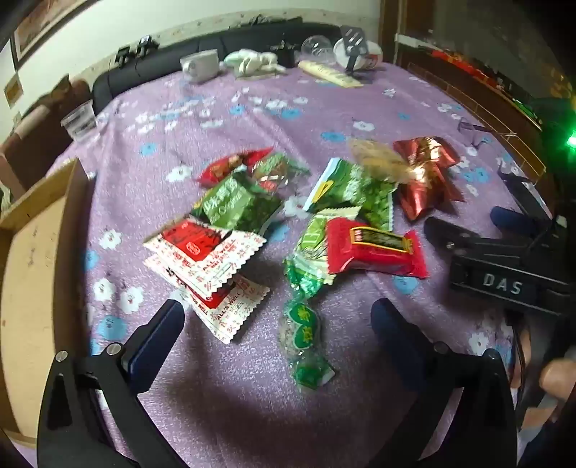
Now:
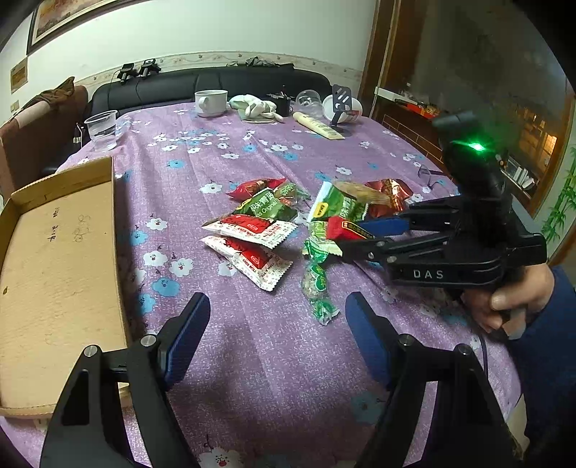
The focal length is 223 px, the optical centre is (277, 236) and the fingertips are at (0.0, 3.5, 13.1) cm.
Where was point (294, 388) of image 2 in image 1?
out of view
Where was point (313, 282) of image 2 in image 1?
[290, 337]
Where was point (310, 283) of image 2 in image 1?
[286, 337]
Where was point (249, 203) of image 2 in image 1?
[205, 200]
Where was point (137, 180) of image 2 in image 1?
[100, 181]
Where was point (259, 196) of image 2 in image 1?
[220, 186]
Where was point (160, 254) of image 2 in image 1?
[108, 283]
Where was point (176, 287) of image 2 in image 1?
[123, 327]
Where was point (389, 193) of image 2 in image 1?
[426, 159]
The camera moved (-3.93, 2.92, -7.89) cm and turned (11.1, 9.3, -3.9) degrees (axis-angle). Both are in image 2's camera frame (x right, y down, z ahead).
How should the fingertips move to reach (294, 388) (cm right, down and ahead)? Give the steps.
Same point in image 1: out of view, so can't triangulate
Depth by eye: about 11.6 cm
Right of the camera: about 1.1 cm
Down from the camera: about 9.6 cm
Offset = (right, down, depth) - fingertips = (1.1, 9.6, 11.6) - (0.0, 3.5, 13.1) = (1.1, 6.1, -1.5) cm
Between the fingers? no
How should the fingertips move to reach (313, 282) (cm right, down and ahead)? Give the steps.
Same point in image 1: (290, 337)
Lens distortion: small
With the camera's turn undone = (290, 337) rotated by (-11.1, -9.3, 3.9) degrees = (244, 395)
Parallax in y = 395 - 282 = 113 px
Pixels from centre = 395 - 236 = 159 px
Depth = (focal length * move down - pixels from centre * move ahead) / parallax = (223 * 2.92 - 159 * (-7.89)) / 113 = (651.16 - (-1254.51)) / 113 = 1905.67 / 113 = 16.9 cm
Right of the camera: about 2.8 cm
Down from the camera: about 3.6 cm
Offset = (right, down, depth) - fingertips = (2.8, 3.6, 16.9) - (0.0, 3.5, 13.1) = (2.8, 0.1, 3.8) cm
Between the fingers? no
